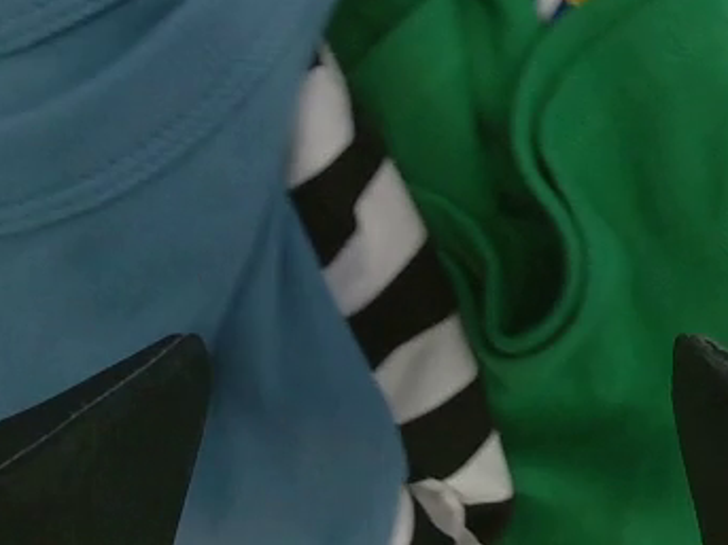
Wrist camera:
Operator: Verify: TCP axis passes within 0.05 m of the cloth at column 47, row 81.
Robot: no
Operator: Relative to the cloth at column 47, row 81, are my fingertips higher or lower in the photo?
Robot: lower
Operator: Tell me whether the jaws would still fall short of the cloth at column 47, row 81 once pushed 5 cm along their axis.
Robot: no
